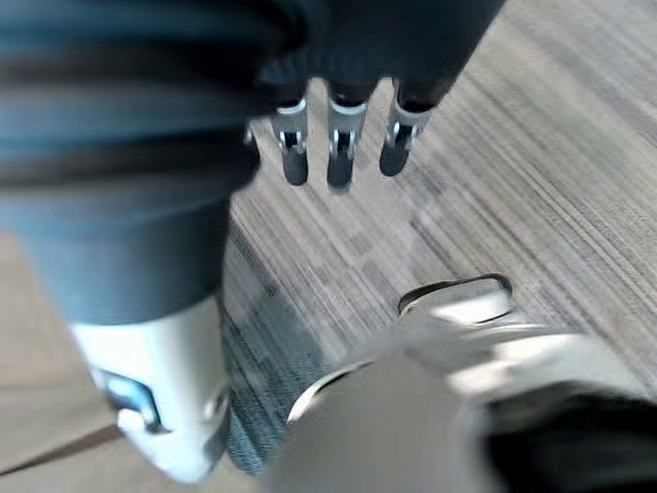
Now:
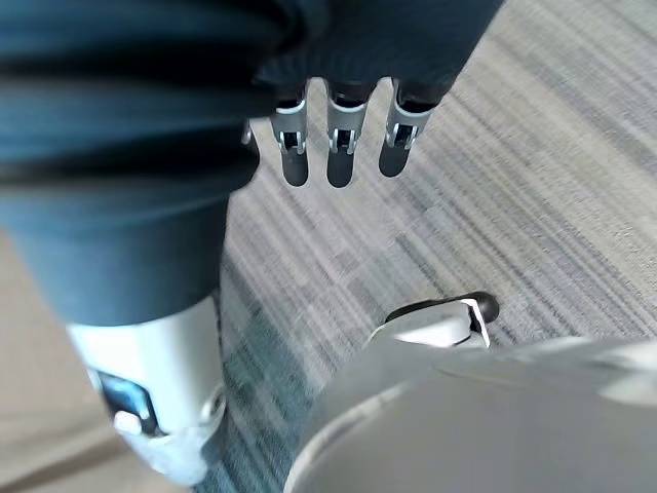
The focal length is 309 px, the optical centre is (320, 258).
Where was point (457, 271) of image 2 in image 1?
[471, 254]
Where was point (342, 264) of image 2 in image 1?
[356, 247]
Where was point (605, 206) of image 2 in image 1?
[621, 189]
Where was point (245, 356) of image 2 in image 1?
[264, 333]
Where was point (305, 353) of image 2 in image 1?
[321, 331]
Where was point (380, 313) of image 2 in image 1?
[393, 294]
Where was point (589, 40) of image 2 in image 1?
[609, 19]
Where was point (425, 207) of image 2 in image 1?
[439, 191]
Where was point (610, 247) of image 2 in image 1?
[626, 230]
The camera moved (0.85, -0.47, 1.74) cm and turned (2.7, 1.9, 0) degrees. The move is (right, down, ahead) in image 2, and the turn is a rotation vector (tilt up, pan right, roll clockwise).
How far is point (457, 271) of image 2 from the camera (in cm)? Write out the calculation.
Match in image 1: (471, 254)
Lens distortion: small
With the camera's turn undone = (471, 254) rotated by (-2.7, -1.9, 0) degrees = (459, 269)
Parallax in x = 459 − 457 = 2 px, too small to triangulate
Depth ≈ 52.4 cm
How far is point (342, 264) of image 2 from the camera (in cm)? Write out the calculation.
Match in image 1: (356, 247)
Lens distortion: small
With the camera's turn undone = (356, 247) rotated by (-2.7, -1.9, 0) degrees = (346, 262)
Parallax in x = 346 − 342 = 4 px, too small to triangulate
Depth ≈ 57.2 cm
